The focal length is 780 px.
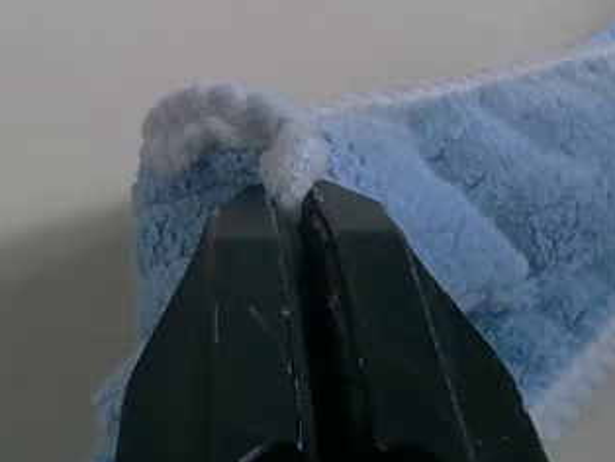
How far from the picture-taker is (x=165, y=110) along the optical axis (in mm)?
113

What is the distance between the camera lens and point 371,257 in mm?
76

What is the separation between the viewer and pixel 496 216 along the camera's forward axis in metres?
0.147

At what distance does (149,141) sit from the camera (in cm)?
11.6

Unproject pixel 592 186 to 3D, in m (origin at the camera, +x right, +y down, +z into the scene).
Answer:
(0.059, -0.010, 0.169)

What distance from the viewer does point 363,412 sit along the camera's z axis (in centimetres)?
6.4

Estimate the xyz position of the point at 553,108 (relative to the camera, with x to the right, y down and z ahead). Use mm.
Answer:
(55, -28, 179)

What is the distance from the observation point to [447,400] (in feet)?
0.216

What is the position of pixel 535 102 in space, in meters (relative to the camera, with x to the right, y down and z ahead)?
(0.051, -0.029, 0.178)

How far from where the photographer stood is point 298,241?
0.086 meters

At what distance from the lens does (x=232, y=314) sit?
0.225ft

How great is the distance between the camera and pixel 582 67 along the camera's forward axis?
20.0cm
